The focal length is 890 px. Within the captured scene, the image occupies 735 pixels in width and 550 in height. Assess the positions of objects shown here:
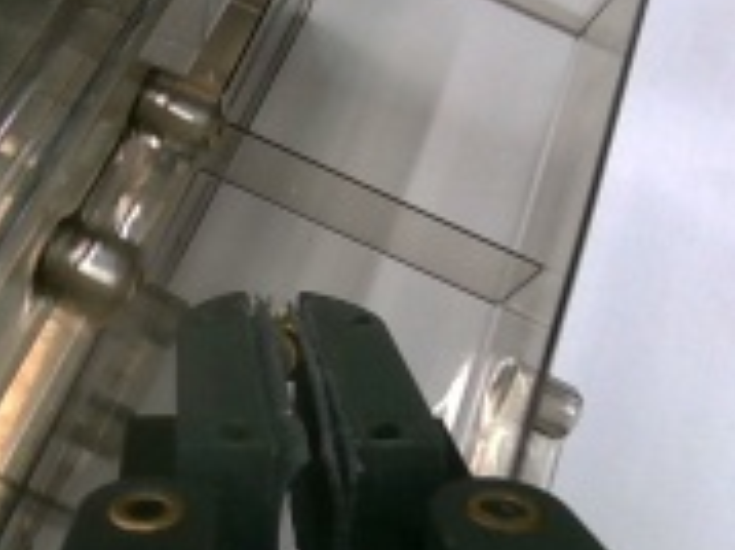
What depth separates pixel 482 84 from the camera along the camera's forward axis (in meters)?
0.24

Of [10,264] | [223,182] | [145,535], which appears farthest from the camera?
[223,182]

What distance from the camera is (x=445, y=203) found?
0.22m

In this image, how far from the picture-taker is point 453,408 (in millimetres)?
201

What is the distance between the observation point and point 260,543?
73 mm

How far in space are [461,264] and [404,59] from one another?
0.06 m

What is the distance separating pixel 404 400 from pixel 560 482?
0.421 feet

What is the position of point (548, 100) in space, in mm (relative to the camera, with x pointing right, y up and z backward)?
(44, 44, -244)

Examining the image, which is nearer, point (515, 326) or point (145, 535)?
point (145, 535)

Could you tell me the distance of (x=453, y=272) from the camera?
0.21 m

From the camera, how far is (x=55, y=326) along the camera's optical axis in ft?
0.35

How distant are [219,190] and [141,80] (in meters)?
0.10

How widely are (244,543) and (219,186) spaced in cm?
14.2

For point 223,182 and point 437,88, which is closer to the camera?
point 223,182

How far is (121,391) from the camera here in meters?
0.18

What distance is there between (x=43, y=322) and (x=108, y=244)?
0.01m

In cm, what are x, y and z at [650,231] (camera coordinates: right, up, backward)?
(6.7, 1.0, -23.7)

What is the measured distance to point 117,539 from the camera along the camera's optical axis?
0.210 feet

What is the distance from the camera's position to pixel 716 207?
0.25m

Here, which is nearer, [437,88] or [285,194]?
[285,194]

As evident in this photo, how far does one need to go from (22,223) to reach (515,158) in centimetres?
16.1

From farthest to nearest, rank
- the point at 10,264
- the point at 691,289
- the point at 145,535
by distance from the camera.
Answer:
the point at 691,289, the point at 10,264, the point at 145,535

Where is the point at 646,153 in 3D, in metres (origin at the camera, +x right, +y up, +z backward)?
(0.069, 0.031, -0.248)
